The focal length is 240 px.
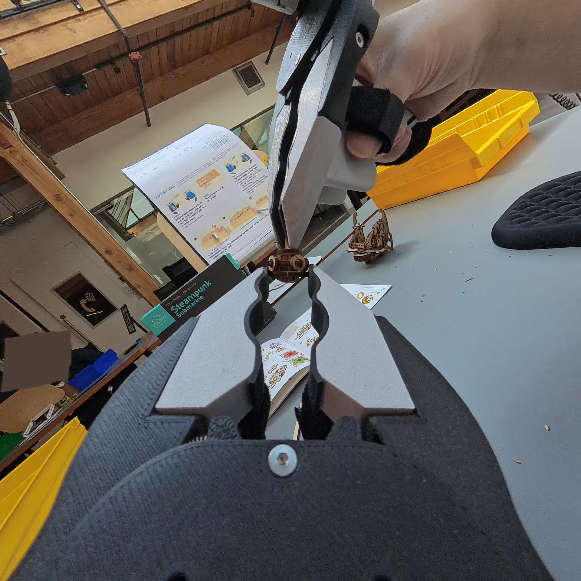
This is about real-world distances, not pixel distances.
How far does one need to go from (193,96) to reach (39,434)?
15.234 ft

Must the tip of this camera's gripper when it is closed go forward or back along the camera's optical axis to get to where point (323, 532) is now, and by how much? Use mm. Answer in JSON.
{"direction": "back", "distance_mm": 112}

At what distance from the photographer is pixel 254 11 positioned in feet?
12.050

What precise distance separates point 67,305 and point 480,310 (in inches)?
202.85

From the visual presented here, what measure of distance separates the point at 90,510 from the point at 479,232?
423mm

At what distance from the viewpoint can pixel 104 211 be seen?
3.699m

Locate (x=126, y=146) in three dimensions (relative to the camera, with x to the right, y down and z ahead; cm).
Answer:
(-240.3, -211.1, 356.9)

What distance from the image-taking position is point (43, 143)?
3186 millimetres

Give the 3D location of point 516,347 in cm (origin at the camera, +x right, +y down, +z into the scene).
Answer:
(17.0, 4.3, 18.4)

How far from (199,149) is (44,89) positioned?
12.313 ft

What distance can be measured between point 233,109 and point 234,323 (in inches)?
203.65

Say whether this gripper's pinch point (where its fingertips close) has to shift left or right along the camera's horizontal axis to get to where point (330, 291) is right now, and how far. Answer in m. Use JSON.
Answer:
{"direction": "right", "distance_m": 0.018}

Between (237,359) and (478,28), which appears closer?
(237,359)

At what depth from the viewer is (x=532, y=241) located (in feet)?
0.811

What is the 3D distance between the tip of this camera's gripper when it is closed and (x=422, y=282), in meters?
0.239

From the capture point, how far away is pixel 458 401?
65mm

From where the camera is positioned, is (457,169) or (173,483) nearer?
(173,483)

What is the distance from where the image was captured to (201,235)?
582mm

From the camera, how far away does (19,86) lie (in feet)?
8.303

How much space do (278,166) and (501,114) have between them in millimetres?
649

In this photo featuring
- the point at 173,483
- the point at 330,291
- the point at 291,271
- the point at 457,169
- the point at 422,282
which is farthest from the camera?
the point at 457,169

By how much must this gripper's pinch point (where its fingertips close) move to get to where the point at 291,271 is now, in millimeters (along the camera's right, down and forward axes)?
(1, 4, -18)

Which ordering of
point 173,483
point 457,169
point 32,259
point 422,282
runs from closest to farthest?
point 173,483 < point 422,282 < point 457,169 < point 32,259

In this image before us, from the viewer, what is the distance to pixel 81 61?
2696mm

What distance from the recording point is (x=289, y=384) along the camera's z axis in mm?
294

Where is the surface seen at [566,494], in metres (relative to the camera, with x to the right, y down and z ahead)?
(0.132, 0.098, 0.116)

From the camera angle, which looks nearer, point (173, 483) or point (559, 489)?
point (173, 483)
